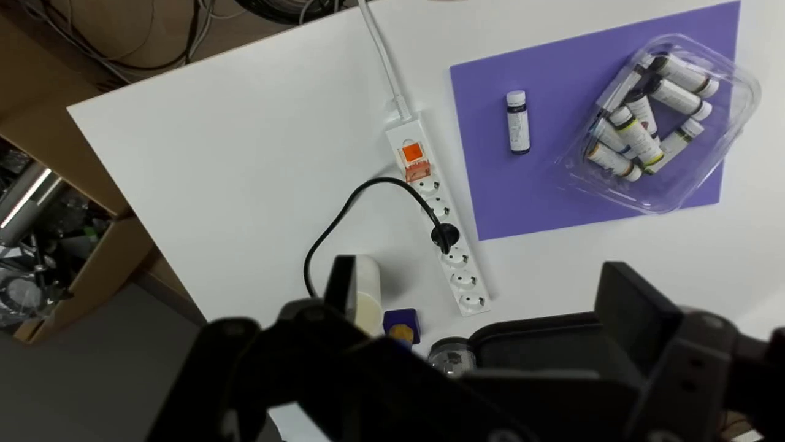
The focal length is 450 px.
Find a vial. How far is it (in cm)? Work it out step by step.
Pixel: (516, 97)
Edge pixels: (515, 91), (521, 154)
Size in pixels = √((521 − 515)² + (154 − 91)²) = 63 px
True size ≈ 7.9 cm
Distance from the camera = focal length × true size / size in pixels = 450 × 7.9 / 63 = 56.4 cm
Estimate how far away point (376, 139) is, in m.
0.61
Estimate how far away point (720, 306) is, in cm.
70.6
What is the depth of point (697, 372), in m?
0.09
